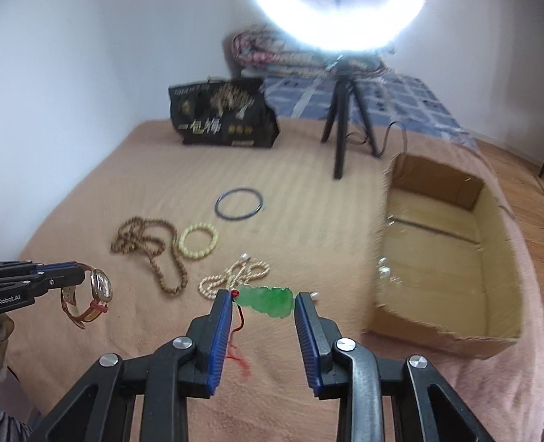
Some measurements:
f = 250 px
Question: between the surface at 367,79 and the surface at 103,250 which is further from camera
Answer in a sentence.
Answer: The surface at 367,79 is further.

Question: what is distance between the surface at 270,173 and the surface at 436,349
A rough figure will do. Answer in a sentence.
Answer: The distance is about 36 centimetres.

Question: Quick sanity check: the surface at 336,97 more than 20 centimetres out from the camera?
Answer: Yes

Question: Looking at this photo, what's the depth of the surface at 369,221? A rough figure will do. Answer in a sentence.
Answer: It's 32 centimetres away.

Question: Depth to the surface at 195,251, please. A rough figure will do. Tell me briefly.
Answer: Roughly 31 centimetres.

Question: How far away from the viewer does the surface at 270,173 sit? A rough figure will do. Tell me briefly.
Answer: 42 centimetres, roughly.

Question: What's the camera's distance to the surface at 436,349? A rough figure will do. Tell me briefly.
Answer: About 18 centimetres from the camera.

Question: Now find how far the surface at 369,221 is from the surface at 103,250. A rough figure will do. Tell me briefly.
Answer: 40 centimetres or so.

